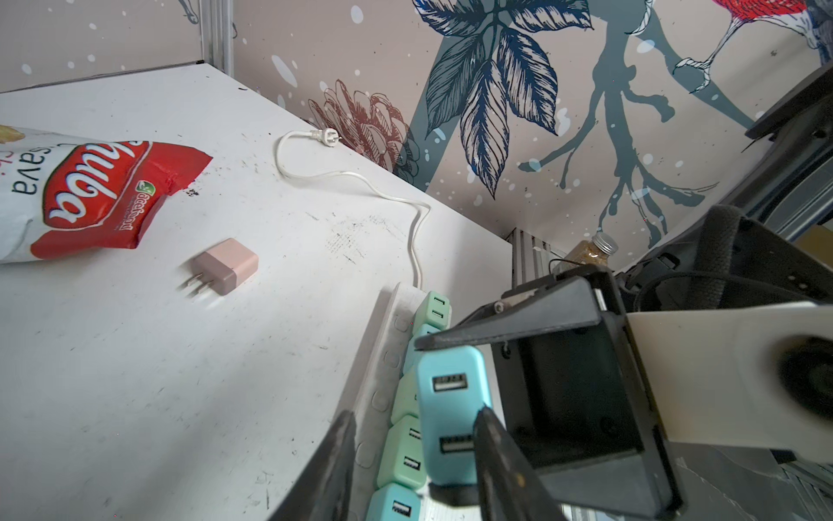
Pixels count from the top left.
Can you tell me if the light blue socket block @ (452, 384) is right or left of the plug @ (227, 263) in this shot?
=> Right
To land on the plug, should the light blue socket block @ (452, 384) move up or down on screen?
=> Up
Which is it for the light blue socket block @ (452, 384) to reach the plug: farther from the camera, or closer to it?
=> Farther
